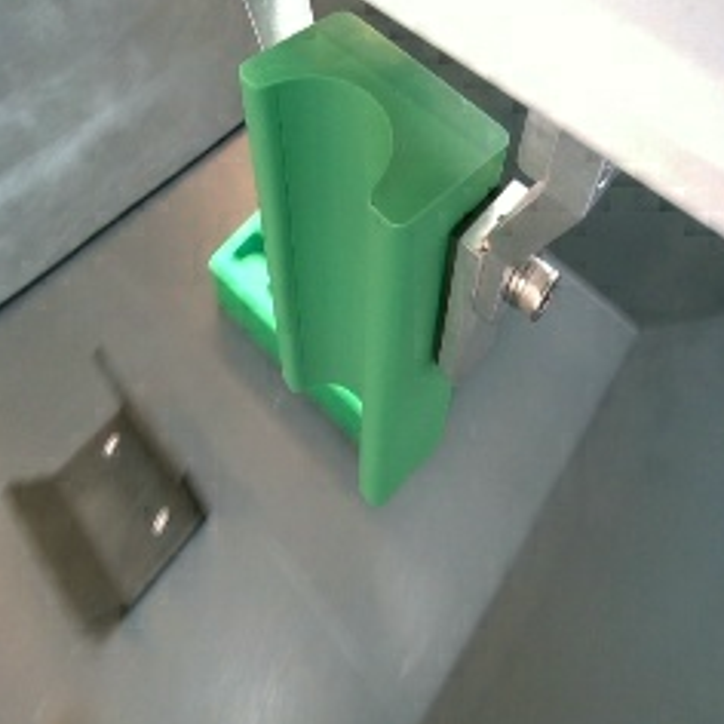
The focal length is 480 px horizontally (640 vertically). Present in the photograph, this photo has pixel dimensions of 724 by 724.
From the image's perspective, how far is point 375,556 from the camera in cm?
40.5

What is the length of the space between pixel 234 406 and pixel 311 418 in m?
0.074

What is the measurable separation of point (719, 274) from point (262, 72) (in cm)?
47.8

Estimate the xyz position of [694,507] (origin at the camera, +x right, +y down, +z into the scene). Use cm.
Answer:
(23.6, 7.8, 33.9)

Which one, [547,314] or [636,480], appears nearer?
[636,480]

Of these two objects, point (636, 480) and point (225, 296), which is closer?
point (636, 480)

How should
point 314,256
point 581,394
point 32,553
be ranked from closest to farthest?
point 314,256, point 32,553, point 581,394

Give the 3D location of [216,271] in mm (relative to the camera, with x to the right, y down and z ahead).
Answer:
(-141, -66, 461)

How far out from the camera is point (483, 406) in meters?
0.468

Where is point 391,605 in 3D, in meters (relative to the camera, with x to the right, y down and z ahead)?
(0.024, 0.149, 0.390)

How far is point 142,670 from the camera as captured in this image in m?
0.362

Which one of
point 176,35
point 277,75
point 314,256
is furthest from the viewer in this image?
point 176,35

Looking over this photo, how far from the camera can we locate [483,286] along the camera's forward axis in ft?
0.357

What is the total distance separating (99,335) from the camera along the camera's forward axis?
482mm

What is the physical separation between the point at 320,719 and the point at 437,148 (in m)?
0.345

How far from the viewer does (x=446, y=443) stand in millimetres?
451

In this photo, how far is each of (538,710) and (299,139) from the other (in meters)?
0.308

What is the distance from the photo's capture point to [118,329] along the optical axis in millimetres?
486

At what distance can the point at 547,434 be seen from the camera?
459 millimetres

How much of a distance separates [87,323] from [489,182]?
49.0 centimetres

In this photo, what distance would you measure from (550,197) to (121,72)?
1.945ft

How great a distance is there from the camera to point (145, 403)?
453mm

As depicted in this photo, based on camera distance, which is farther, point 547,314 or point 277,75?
point 547,314
